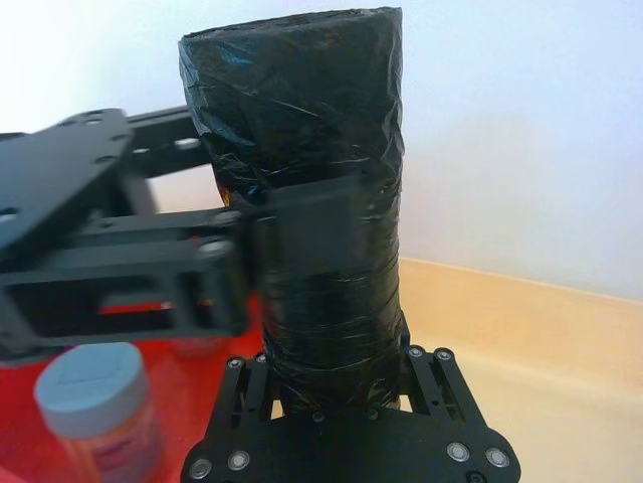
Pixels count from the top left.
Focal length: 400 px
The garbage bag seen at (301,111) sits 8.4 centimeters from the camera.
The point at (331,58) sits 7.9 centimeters from the camera.
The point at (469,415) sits 12.0 centimeters from the camera.
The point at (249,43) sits 7.7 centimeters from the camera.
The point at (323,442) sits 10.4 centimeters from the camera.
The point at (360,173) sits 9.3 centimeters from the camera.
